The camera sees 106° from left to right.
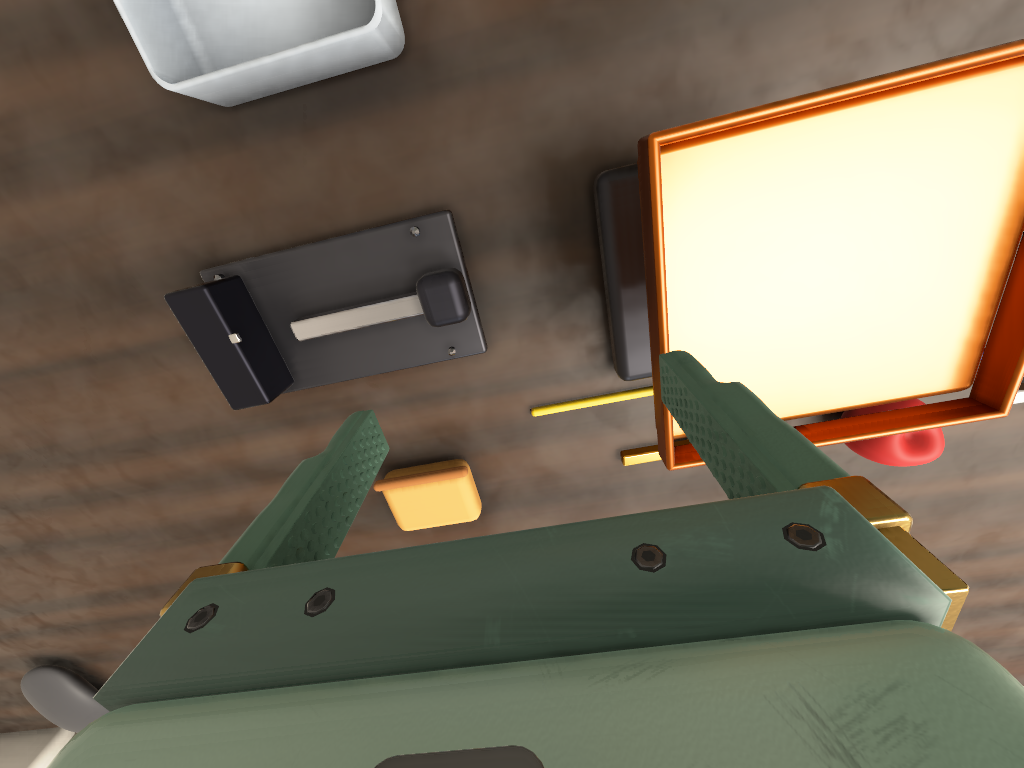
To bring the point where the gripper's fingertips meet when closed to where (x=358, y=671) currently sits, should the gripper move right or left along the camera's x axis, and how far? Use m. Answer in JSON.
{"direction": "left", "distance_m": 0.021}

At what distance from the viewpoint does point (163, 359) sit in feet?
1.000

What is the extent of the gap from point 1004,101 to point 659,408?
0.491 ft

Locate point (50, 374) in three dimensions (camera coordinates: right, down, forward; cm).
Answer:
(-37.0, -0.8, 31.2)

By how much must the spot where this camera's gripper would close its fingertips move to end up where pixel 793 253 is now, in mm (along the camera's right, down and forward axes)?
(108, -59, -2)

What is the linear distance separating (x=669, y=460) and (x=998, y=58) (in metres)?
0.162

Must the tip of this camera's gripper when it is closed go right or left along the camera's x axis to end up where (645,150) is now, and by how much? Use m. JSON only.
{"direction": "right", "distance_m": 0.043}

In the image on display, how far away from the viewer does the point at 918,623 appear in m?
0.042

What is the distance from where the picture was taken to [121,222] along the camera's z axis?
261 millimetres

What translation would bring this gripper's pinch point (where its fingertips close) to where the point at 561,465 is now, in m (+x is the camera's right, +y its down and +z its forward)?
(0.043, 0.064, 0.192)

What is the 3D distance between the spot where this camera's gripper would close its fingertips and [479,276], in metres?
0.149

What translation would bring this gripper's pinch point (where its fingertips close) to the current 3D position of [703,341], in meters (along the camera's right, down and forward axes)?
(0.081, -0.026, 0.014)

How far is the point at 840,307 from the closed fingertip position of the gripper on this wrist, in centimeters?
14.0

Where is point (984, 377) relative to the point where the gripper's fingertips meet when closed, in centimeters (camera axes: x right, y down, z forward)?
(20.5, -1.1, 1.7)

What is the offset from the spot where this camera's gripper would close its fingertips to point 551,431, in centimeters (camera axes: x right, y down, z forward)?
(3.2, 3.2, 17.6)

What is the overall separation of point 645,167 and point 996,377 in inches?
7.03

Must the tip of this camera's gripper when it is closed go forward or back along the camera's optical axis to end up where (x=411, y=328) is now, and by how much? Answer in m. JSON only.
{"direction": "forward", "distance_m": 0.128}

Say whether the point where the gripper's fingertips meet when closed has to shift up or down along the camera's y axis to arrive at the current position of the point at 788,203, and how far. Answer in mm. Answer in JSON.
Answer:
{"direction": "up", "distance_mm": 74}

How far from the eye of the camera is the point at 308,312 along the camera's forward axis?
0.905 ft

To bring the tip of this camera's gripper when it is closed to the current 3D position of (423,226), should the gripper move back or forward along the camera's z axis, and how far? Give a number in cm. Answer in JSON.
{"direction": "forward", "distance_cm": 9.7}
